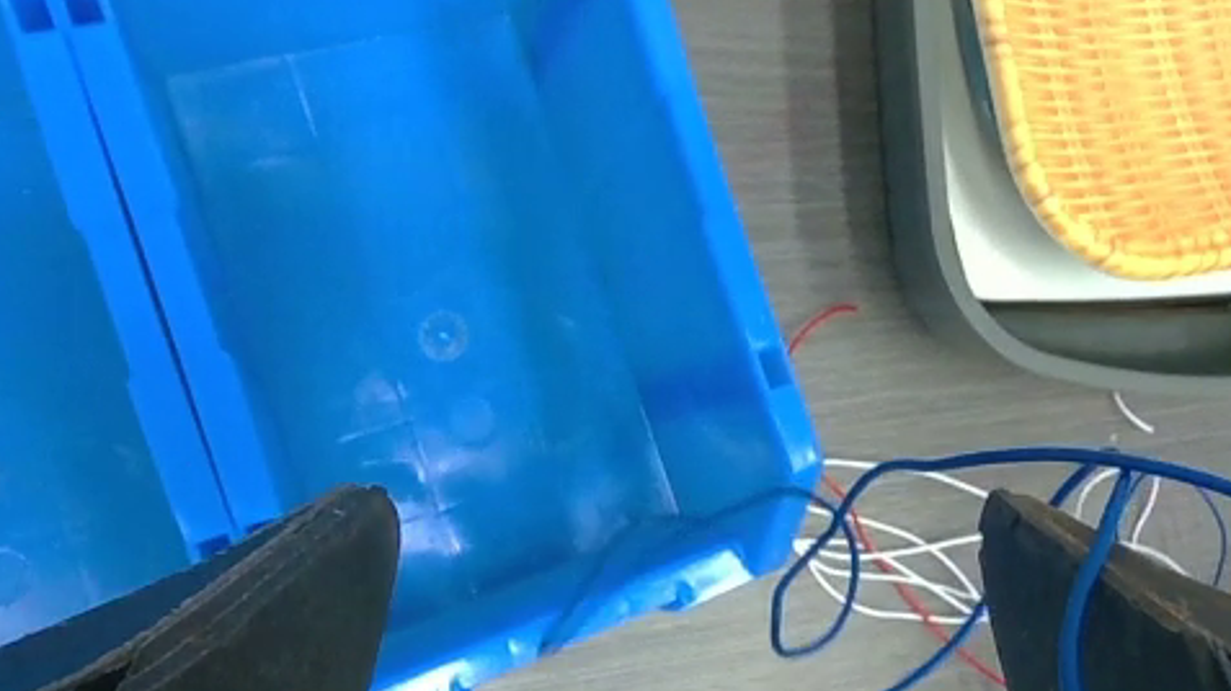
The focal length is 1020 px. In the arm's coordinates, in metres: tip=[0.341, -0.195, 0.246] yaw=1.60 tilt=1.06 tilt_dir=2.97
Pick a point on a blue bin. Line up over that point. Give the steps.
Blue bin: pixel (378, 50)
Spot straight below the gripper: (473, 522)
Offset right in the image ≈ -0.041 m
Offset up in the image ≈ 0.168 m
Image right, in the arm's axes = (cos(yaw), sin(yaw)) = (cos(1.60), sin(1.60)) = (-0.029, 1.000)
Image up, in the arm's axes = (-sin(yaw), cos(yaw)) = (-1.000, -0.029)
Move = offset right * image right + offset up * image up = -0.041 * (-0.029, 1.000) + 0.168 * (-1.000, -0.029) = (-0.167, -0.046) m
Target = tip + move = (0.341, -0.195) + (-0.167, -0.046) = (0.174, -0.241) m
Distance to move = sqrt((-0.167)^2 + (-0.046)^2) = 0.173 m
Lined up to begin with (within 0.02 m)? 0.173 >= 0.02, so no
